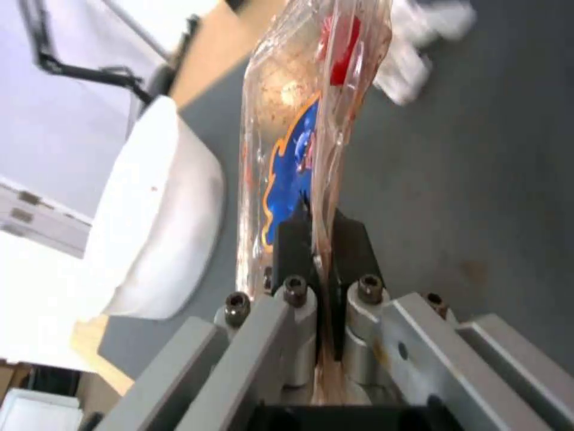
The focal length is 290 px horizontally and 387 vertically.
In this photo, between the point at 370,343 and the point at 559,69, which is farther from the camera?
the point at 559,69

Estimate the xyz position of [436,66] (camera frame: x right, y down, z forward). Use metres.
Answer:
(0.121, -0.091, 0.235)

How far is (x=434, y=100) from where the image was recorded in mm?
227

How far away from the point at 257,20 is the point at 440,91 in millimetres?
417

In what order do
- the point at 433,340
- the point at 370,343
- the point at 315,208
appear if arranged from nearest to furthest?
1. the point at 433,340
2. the point at 370,343
3. the point at 315,208

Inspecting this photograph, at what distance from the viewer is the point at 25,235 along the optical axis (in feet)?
2.752

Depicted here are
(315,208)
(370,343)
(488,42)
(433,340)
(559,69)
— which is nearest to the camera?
(433,340)

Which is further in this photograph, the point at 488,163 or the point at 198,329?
the point at 488,163

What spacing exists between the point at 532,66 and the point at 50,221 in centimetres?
113.0

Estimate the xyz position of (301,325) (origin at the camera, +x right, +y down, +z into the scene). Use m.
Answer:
(0.004, 0.025, 0.088)

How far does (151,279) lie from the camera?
31.1 cm

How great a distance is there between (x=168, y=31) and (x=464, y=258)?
0.947 metres

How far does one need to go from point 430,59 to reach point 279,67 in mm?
157

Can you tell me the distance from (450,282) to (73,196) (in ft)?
3.605

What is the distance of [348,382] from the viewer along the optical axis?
9.8 centimetres

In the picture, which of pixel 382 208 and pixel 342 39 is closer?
pixel 342 39

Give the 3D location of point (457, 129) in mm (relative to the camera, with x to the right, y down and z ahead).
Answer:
(122, -47, 208)

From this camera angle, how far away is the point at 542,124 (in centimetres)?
17.2

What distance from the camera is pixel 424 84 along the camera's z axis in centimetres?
23.7

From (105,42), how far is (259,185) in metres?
0.975

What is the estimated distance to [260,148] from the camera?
6.19 inches

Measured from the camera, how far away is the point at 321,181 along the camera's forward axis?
0.112m

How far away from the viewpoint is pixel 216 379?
0.063 metres
